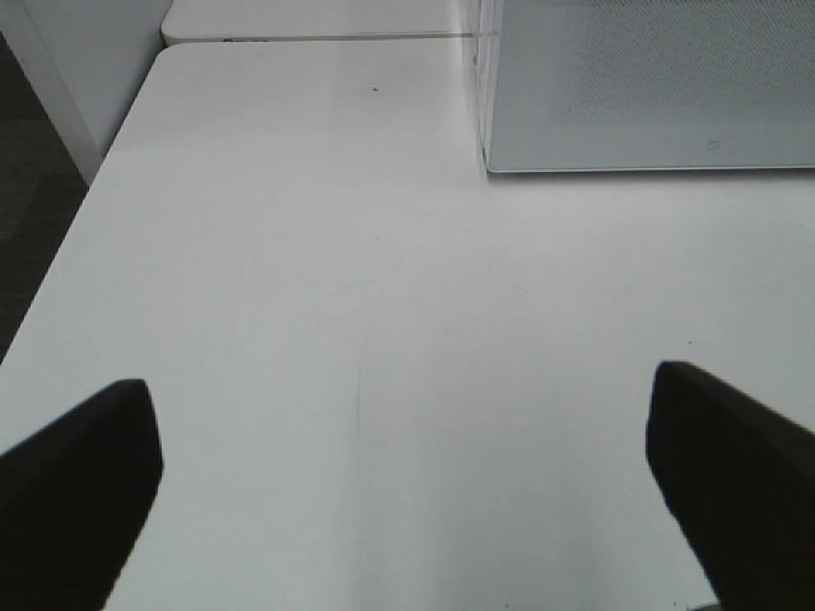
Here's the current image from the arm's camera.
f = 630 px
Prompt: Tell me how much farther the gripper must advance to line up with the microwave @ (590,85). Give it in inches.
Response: 14.8 inches from the fingertips.

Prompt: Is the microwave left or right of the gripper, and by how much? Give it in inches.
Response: It comes to 5.5 inches right.

